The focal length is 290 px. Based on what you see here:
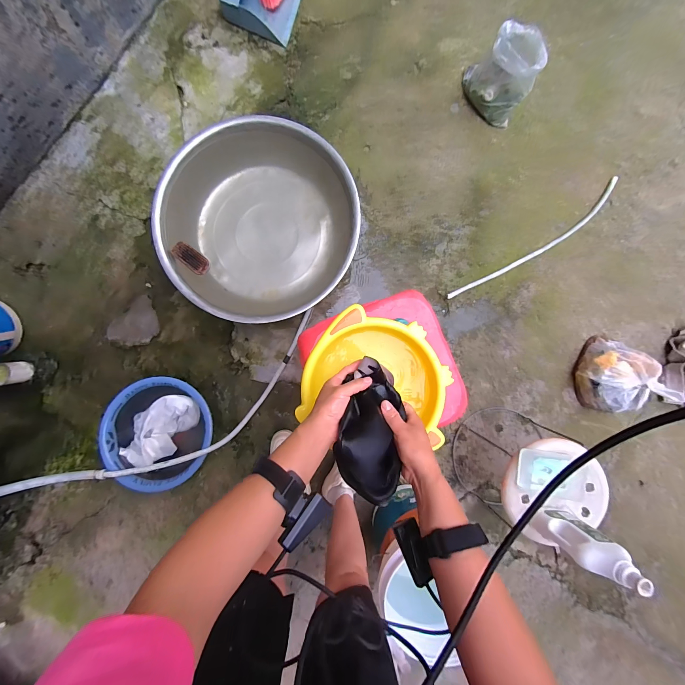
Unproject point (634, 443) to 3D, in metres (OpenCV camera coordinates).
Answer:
(1.123, 0.390, 1.116)

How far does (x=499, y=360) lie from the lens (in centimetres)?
110.9

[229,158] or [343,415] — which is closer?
[343,415]

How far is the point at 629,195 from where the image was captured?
3.708 ft

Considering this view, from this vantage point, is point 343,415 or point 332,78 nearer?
point 343,415

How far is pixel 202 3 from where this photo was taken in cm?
105.5

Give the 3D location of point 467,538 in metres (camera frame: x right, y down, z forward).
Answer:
(0.143, 0.224, 0.331)

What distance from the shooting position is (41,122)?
0.950 metres

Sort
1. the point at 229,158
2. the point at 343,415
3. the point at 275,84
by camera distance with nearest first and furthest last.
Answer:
the point at 343,415, the point at 229,158, the point at 275,84

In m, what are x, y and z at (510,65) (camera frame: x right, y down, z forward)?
(0.529, -0.873, 0.914)

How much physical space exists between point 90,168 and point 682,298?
2291 mm

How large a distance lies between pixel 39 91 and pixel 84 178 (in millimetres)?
238

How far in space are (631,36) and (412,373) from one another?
1.729 metres

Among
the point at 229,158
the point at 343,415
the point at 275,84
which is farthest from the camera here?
the point at 275,84

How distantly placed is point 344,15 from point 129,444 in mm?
1784

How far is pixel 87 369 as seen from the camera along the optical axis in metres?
1.119

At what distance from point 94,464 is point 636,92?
2.519 meters

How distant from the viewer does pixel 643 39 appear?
113.7cm

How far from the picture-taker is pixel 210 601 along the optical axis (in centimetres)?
26.1

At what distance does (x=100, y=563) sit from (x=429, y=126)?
192.8cm

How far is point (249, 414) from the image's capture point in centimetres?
106.9

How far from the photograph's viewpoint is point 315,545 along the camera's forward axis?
103.0 cm
